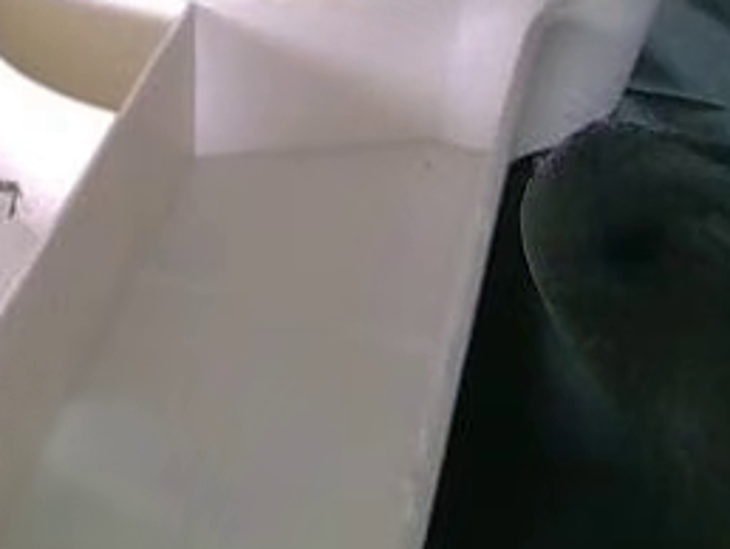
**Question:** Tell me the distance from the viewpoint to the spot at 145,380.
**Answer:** The depth is 16.5 centimeters.

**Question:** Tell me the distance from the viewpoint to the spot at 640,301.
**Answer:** The depth is 9.0 centimeters.

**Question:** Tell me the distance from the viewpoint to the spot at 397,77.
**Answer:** The depth is 19.7 centimeters.

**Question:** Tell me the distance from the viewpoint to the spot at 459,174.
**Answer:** The depth is 20.1 centimeters.

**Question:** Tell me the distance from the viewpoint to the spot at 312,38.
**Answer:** The depth is 18.9 centimeters.

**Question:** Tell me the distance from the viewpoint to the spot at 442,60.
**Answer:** The depth is 19.6 centimeters.

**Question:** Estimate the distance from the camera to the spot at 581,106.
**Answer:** Roughly 20.8 centimeters from the viewpoint.

